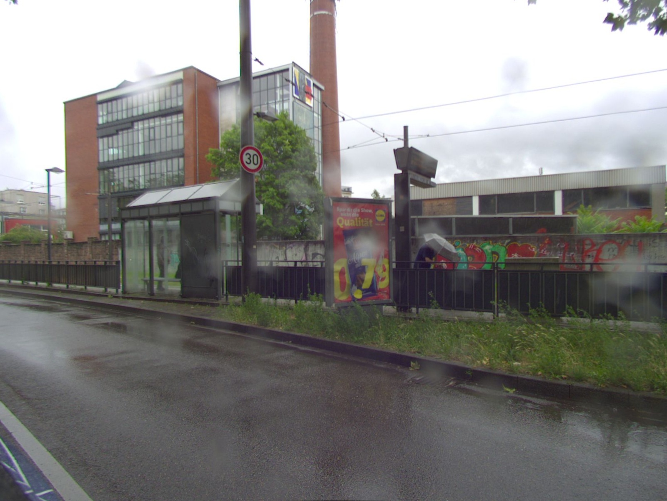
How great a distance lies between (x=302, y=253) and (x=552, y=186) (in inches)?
519

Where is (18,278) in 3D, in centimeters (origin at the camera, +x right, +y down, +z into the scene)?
(-1331, 115, 1782)

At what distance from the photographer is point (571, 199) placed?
24.3 meters

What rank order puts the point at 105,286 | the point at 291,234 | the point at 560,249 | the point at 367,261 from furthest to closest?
the point at 291,234 → the point at 560,249 → the point at 105,286 → the point at 367,261

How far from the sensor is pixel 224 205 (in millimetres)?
10822

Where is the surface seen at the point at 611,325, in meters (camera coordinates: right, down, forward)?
(3.94, 1.03, 5.83)

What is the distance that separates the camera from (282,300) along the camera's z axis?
890 centimetres

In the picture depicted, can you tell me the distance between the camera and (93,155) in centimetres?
4441

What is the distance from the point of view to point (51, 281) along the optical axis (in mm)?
15751

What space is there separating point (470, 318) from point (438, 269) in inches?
39.6

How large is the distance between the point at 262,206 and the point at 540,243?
35.3ft

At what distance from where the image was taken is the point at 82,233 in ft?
148

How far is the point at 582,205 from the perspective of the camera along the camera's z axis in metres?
20.5

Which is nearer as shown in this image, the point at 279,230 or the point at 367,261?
the point at 367,261

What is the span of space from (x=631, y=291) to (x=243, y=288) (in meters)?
7.66

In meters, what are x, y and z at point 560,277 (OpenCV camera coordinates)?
(3.65, 0.42, 6.65)

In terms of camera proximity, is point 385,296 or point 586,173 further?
point 586,173

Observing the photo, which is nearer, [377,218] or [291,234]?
[377,218]

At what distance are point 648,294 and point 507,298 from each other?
1.95 m

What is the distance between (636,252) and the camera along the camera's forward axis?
15.0 metres

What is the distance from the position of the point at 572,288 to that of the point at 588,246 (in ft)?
34.8

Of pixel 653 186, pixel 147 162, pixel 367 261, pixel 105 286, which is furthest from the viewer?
pixel 147 162

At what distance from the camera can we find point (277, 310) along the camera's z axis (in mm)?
8327
